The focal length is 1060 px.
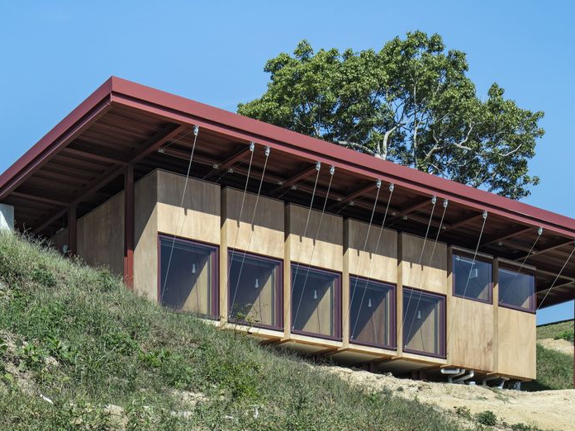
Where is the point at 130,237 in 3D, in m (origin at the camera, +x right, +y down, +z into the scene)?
(-2.98, 0.41, 20.16)

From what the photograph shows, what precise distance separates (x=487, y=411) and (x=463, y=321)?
250 inches

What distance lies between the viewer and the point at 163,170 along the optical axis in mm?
19758

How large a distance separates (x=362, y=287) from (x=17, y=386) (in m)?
11.7

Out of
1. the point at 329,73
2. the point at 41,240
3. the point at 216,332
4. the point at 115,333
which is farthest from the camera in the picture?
the point at 329,73

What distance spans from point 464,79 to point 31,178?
69.6ft

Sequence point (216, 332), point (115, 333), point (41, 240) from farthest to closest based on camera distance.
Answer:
point (41, 240), point (216, 332), point (115, 333)

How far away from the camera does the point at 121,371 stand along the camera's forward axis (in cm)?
1318

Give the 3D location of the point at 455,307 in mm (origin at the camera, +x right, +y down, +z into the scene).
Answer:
(3816, 2090, 23944)

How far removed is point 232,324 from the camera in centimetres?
1983

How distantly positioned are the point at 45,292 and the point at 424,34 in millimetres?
25940

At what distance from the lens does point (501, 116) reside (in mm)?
39587

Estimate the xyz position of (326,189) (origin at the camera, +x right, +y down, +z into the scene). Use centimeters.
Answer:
(82, -54, 2192)

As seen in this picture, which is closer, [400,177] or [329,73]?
[400,177]

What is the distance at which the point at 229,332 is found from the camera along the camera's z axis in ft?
58.1

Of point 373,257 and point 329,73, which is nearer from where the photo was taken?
point 373,257

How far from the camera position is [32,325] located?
540 inches

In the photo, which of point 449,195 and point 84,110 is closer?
point 84,110

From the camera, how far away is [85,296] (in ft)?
52.0

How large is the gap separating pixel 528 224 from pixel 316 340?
588 cm

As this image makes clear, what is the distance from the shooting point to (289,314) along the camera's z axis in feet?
68.3

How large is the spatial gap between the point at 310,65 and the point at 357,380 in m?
20.9

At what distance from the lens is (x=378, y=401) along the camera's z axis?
14.8 m
